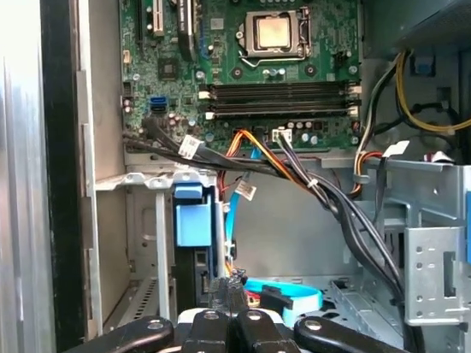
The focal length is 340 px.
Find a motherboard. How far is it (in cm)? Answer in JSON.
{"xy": [240, 39], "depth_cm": 34.5}
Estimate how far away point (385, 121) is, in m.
0.353
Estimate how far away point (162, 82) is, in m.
0.351
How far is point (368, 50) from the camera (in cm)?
34.4
